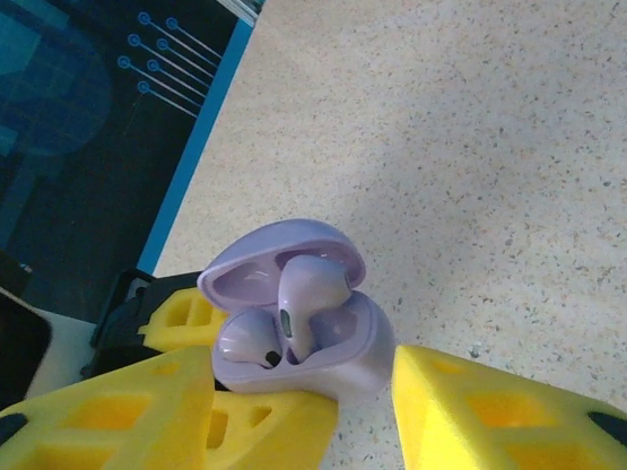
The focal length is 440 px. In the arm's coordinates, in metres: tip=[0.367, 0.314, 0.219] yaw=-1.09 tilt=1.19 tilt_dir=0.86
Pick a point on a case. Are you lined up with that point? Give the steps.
Case: pixel (350, 368)
Going straight down, the gripper lands at: (339, 376)
Gap right in the picture: about 0.002 m
Gap up in the picture: about 0.002 m
Picture right, in the arm's axes = (cos(yaw), sin(yaw)) = (cos(-1.09), sin(-1.09)) = (0.462, -0.887)
Picture up, in the arm's axes = (-sin(yaw), cos(yaw)) = (0.887, 0.462)
Move = gap right * picture right + gap up * picture up = 0.002 * (0.462, -0.887) + 0.002 * (0.887, 0.462) = (0.003, -0.001) m
Target = tip + move = (0.367, 0.314) + (0.003, -0.001) = (0.370, 0.313) m
Distance to move = sqrt(0.003^2 + (-0.001)^2) = 0.003 m
Lined up (within 0.02 m)? 0.003 < 0.02, so yes
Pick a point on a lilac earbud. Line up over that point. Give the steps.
Lilac earbud: pixel (314, 284)
Going straight down, the gripper lands at: (339, 376)
Gap right in the picture: about 0.005 m (measured parallel to the ground, though from here the point appears left of the landing spot)
Gap up in the picture: about 0.018 m
Picture right, in the arm's axes = (cos(yaw), sin(yaw)) = (cos(-1.09), sin(-1.09)) = (0.462, -0.887)
Picture up, in the arm's axes = (-sin(yaw), cos(yaw)) = (0.887, 0.462)
Move = gap right * picture right + gap up * picture up = 0.005 * (0.462, -0.887) + 0.018 * (0.887, 0.462) = (0.018, 0.004) m
Target = tip + move = (0.367, 0.314) + (0.018, 0.004) = (0.385, 0.318) m
Distance to move = sqrt(0.018^2 + 0.004^2) = 0.018 m
Already lined up (within 0.02 m)? 0.018 < 0.02, so yes
